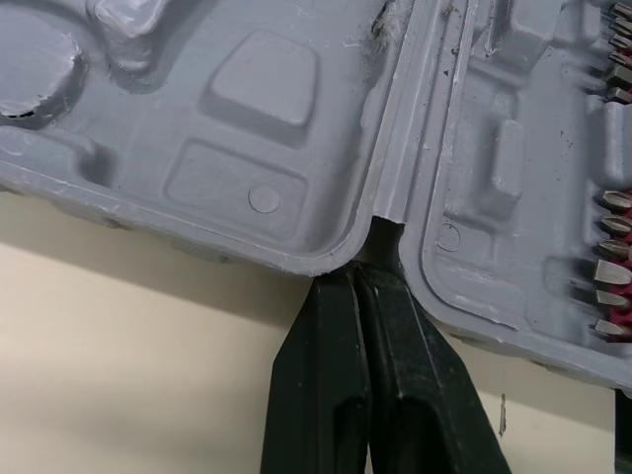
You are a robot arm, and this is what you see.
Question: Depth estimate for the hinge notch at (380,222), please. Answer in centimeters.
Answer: The camera is 9.1 cm from the hinge notch at (380,222).

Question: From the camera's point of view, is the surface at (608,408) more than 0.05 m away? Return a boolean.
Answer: true

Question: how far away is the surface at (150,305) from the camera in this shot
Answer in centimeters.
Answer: I'd say 9.2 cm.

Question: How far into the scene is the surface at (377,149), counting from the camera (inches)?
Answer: Depth: 3.6 in.

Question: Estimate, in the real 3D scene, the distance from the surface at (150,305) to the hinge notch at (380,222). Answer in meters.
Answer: Around 0.058 m.

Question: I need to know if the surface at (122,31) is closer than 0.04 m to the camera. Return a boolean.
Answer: false

